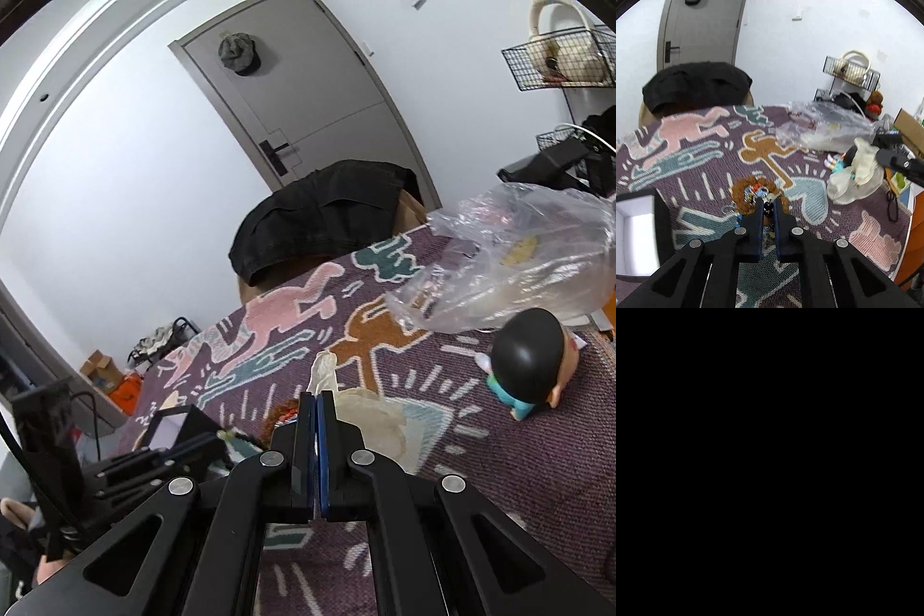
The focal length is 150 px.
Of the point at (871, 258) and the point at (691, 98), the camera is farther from the point at (691, 98).
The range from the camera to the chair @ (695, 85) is 49 centimeters.
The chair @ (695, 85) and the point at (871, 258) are 74 centimeters apart.
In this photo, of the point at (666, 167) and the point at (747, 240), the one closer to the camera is the point at (747, 240).
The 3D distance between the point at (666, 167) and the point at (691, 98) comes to 38 centimeters.
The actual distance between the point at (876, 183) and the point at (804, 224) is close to 13 centimeters.
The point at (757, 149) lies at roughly 33 centimeters from the camera.
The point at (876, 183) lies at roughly 13 centimeters from the camera.
